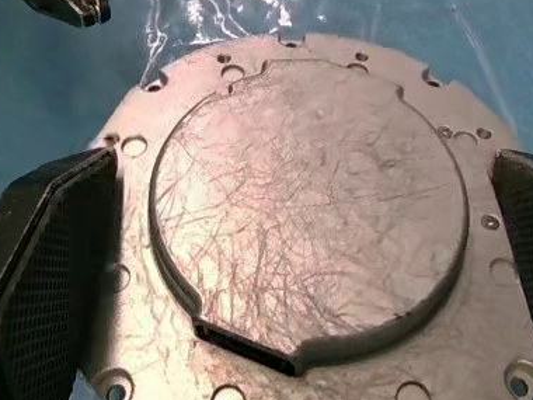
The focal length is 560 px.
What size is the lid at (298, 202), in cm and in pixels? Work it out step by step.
True size ≈ 5.1 cm
Opposite edges: (230, 91), (387, 346)
Size in pixels = √((387 - 230)² + (346 - 91)²) = 299 px
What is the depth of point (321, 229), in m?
0.086
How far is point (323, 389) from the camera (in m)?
0.074
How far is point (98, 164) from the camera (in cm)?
9.3
